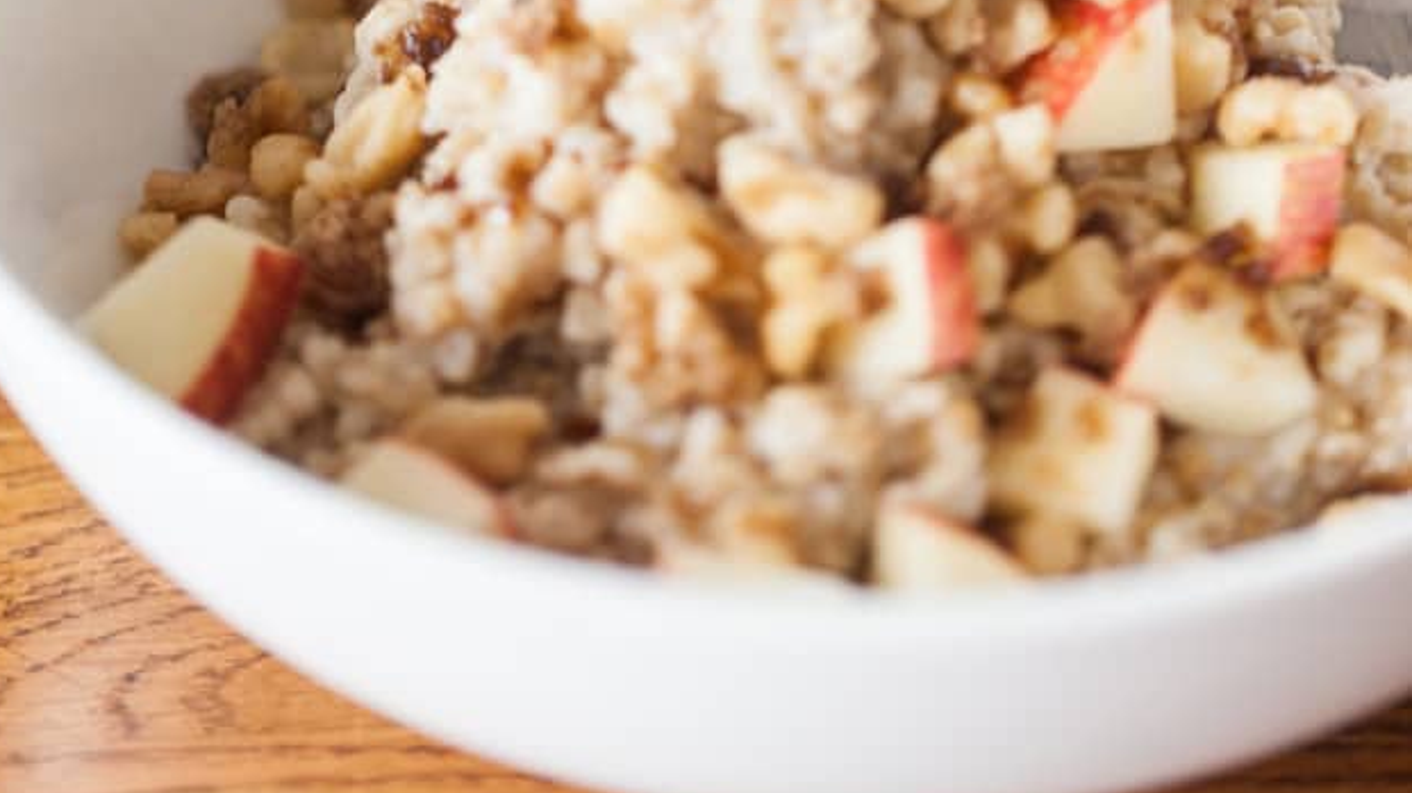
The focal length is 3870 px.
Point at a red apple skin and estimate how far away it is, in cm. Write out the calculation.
Pixel: (248, 337)
Opposite edges: (205, 416), (292, 253)
Apparent size = sqrt((292 - 205)^2 + (416 - 253)^2) = 185 px
Actual size ≈ 1.4 cm
Distance from the camera = focal length * actual size / apparent size = 3870 * 1.4 / 185 = 29.3 cm
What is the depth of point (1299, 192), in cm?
27.9
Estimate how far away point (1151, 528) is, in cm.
27.2
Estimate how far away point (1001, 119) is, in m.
0.275
